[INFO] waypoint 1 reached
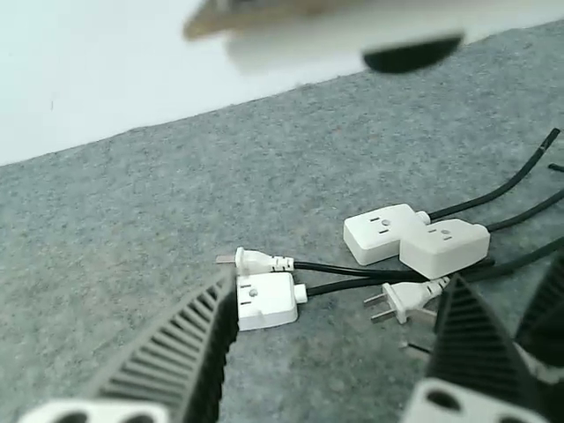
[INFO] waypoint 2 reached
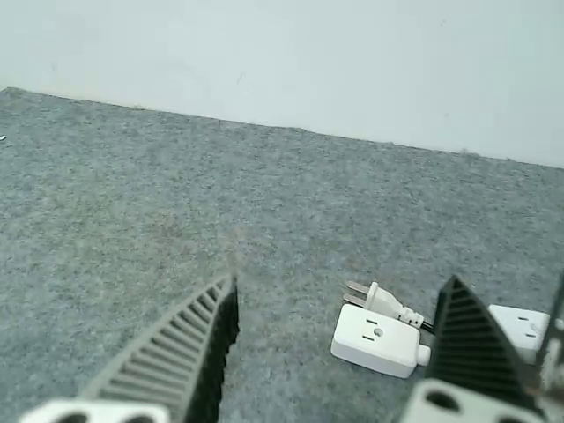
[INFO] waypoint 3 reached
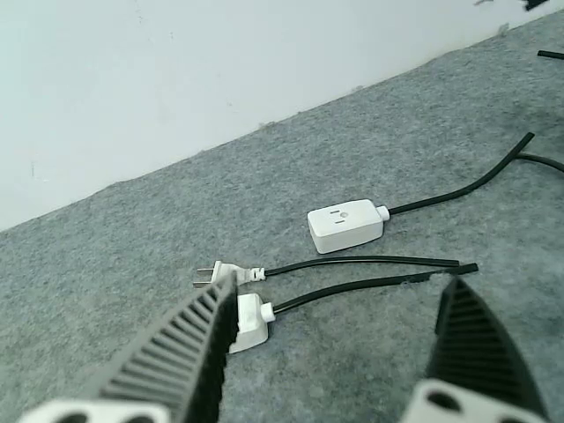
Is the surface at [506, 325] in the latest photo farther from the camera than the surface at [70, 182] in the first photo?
No

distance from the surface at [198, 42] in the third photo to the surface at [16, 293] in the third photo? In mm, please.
292 millimetres

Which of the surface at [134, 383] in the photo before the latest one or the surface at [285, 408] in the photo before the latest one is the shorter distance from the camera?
The surface at [134, 383] in the photo before the latest one

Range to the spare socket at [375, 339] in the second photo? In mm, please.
236 millimetres

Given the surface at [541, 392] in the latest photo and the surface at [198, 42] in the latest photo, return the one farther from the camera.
The surface at [198, 42] in the latest photo

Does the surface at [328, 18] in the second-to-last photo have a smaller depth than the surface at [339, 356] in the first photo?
No

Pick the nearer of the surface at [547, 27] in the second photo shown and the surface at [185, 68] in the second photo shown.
The surface at [547, 27] in the second photo shown

